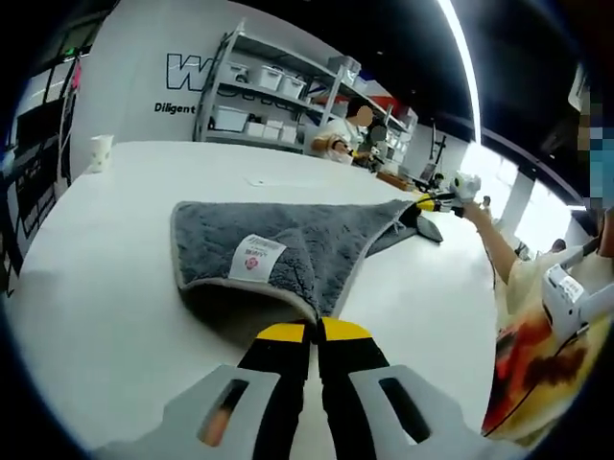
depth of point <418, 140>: 490.0 centimeters.
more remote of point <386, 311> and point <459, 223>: Point <459, 223>.
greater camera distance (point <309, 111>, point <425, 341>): Point <309, 111>.
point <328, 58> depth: 246.3 centimeters.
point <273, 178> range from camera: 54.7 centimeters.
